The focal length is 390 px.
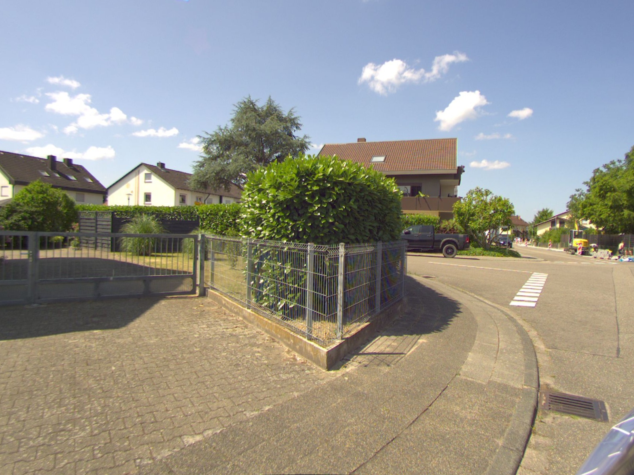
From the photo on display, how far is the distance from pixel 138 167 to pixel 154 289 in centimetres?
4967

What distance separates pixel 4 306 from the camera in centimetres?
628

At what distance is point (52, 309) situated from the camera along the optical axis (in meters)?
6.14

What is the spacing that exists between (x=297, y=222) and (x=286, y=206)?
0.30 m

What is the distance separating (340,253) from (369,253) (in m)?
0.83

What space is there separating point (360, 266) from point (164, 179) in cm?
4910

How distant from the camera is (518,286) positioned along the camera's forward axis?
37.0 ft

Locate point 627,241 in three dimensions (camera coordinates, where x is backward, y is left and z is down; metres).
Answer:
(-32.10, -24.87, 0.28)

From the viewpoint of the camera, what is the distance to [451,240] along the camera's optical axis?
25.4 metres

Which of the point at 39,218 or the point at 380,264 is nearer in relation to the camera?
the point at 380,264

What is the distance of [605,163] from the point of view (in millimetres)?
49099

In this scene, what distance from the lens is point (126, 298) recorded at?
7.21m

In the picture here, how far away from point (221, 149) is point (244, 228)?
96.4ft

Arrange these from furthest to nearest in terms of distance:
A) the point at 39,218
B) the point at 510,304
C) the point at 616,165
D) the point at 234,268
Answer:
1. the point at 616,165
2. the point at 39,218
3. the point at 510,304
4. the point at 234,268

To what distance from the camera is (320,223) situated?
17.5 ft

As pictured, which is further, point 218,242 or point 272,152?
point 272,152

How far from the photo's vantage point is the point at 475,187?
30715 mm

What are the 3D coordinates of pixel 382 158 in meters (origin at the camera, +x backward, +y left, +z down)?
(-37.99, -6.31, -7.37)

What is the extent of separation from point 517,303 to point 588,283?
488 centimetres

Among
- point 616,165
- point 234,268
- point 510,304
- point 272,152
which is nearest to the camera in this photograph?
point 234,268

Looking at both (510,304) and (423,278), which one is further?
(423,278)

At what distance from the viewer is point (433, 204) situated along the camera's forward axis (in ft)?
112

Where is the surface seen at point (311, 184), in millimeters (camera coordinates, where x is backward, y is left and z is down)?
(-5419, 83, -702)
